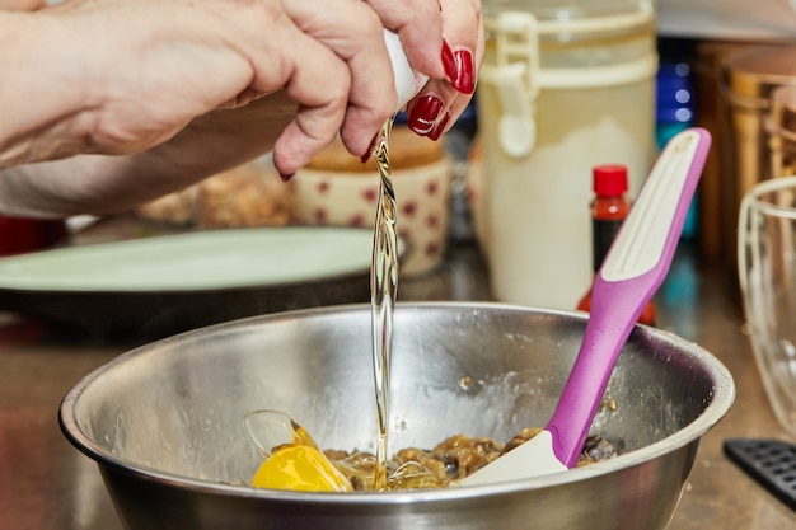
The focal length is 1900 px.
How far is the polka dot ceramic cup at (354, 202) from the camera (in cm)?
127.7
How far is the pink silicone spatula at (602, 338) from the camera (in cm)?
78.5
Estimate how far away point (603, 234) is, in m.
0.93
